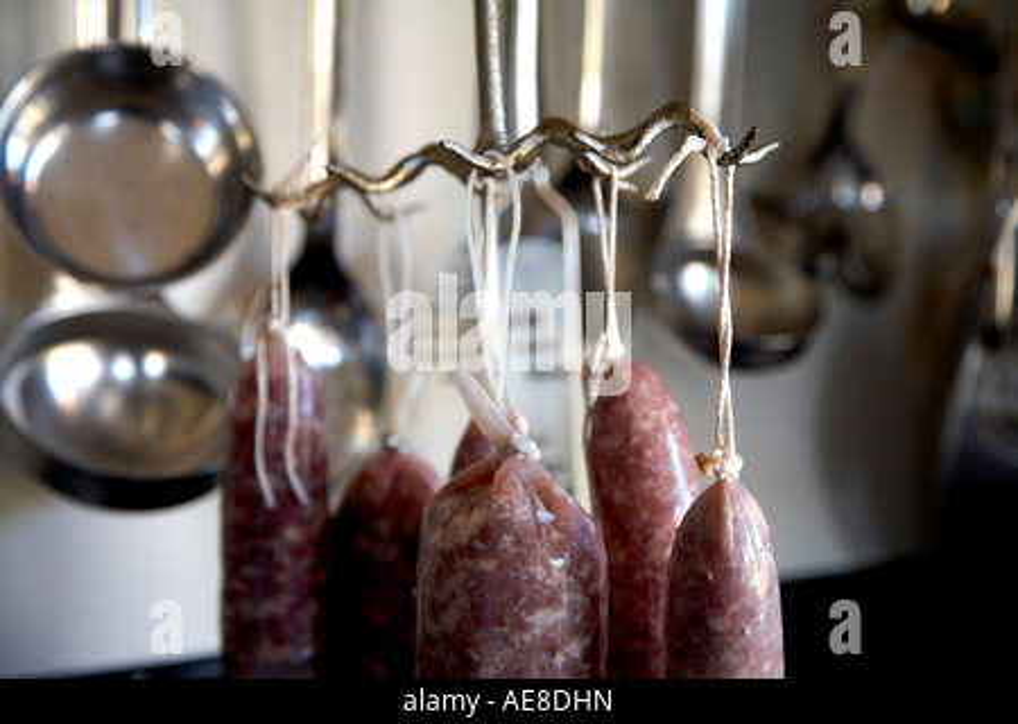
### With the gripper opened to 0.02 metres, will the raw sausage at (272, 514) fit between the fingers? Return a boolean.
False

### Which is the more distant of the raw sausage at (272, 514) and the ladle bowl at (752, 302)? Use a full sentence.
In this photo, of the raw sausage at (272, 514) and the ladle bowl at (752, 302), the more distant one is the ladle bowl.

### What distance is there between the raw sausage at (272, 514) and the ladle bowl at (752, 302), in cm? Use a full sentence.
The estimated distance from the ladle bowl at (752, 302) to the raw sausage at (272, 514) is 42.0 centimetres.

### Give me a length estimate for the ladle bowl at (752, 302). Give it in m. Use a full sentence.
Based on the photo, the length of the ladle bowl at (752, 302) is estimated at 0.094 metres.

